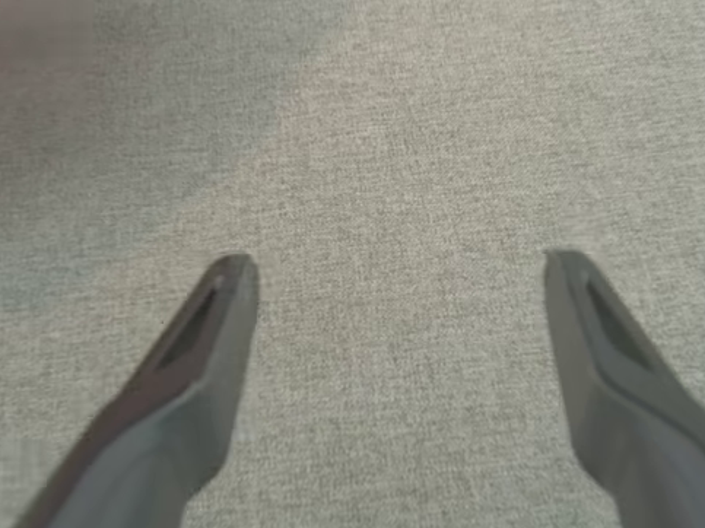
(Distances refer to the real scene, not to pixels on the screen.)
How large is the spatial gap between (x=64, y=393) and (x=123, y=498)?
0.129 meters

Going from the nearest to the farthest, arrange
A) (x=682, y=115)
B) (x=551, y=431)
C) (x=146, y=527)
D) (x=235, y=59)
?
1. (x=146, y=527)
2. (x=551, y=431)
3. (x=682, y=115)
4. (x=235, y=59)

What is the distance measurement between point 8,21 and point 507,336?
0.694 ft

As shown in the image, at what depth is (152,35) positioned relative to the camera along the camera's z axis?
0.812 feet

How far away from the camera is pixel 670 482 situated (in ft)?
0.244

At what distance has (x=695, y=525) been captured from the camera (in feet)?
0.230

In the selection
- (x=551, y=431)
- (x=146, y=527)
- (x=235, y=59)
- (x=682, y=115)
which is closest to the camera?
(x=146, y=527)

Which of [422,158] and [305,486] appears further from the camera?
[422,158]

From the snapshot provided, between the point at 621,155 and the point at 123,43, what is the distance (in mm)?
169

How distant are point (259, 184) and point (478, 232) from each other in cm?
6.5

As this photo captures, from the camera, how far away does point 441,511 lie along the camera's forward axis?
0.554 feet

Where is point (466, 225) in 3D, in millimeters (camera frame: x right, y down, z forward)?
(32, -11, 198)

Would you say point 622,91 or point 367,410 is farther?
point 622,91

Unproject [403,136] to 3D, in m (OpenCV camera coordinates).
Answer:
(0.016, -0.038, 0.214)

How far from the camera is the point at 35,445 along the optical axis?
183mm

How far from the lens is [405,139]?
8.40 inches

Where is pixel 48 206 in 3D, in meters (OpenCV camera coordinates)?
(-0.089, -0.017, 0.213)

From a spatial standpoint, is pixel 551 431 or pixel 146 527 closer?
pixel 146 527

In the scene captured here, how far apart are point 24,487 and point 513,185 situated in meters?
0.148

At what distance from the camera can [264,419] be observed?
18.0cm

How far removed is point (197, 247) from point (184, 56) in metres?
0.077

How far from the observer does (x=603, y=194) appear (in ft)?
0.651

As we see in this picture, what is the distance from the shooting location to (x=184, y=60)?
239 millimetres
